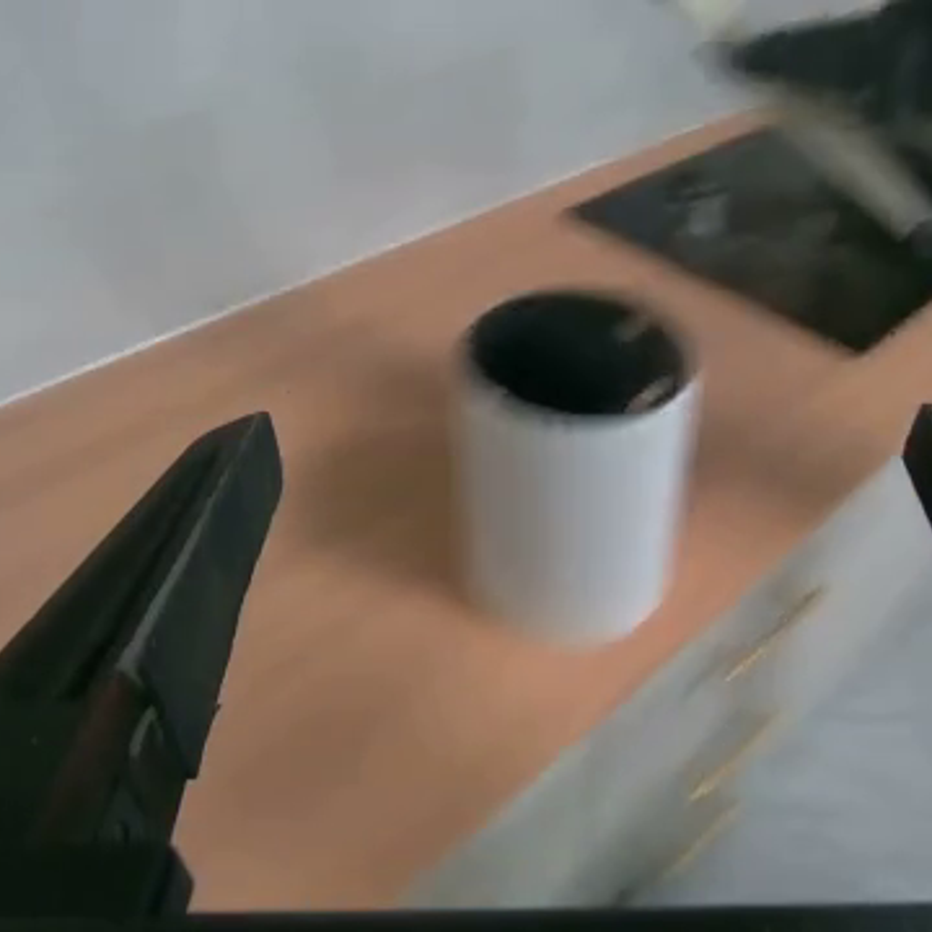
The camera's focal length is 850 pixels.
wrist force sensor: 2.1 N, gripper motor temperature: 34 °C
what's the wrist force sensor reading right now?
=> the wrist force sensor reads 2.1 N.
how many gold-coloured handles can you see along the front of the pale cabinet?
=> there are three gold-coloured handles.
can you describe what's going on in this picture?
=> a slightly blurry close-up from a gripper shows a white cylinder with a dark inside standing on a wood-coloured countertop, with a flat black panel behind it.
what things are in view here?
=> i can see a white cylindrical container with a dark inside, a wood-coloured countertop, a flat black panel, a pale cabinet front with gold handles, a pale wall and dark gripper fingers.
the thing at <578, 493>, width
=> 14.1 centimeters.
